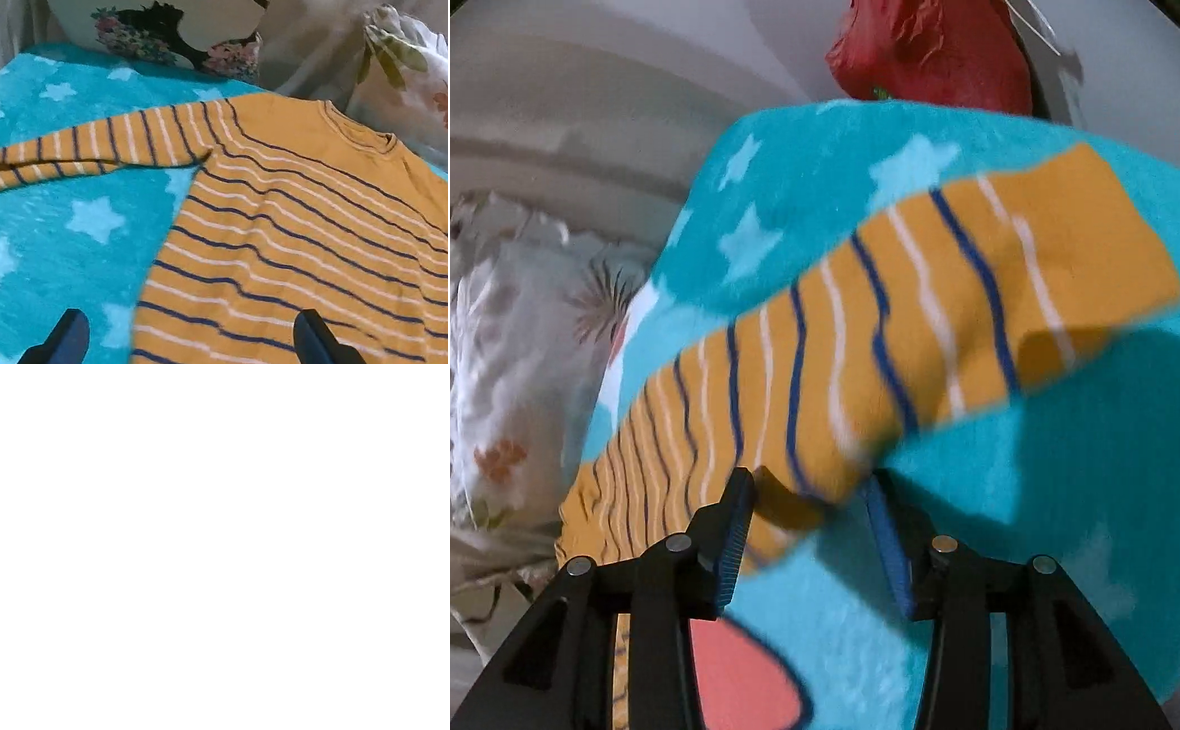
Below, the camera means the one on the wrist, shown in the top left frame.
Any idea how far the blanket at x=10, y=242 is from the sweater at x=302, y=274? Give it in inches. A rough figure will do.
11 in
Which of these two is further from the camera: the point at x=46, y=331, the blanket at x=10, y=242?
The blanket at x=10, y=242
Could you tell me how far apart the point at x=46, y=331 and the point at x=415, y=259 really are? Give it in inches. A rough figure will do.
16 in
